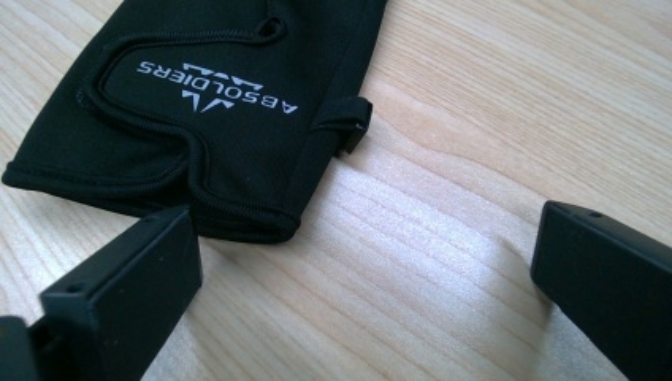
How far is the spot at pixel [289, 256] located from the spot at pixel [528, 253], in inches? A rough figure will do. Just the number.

3

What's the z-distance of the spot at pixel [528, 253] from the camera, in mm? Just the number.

102

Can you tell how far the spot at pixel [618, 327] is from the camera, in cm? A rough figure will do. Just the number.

6

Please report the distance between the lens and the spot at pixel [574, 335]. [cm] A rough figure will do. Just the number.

9

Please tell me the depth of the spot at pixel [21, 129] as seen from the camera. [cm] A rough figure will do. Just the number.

12

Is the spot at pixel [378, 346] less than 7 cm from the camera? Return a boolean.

False

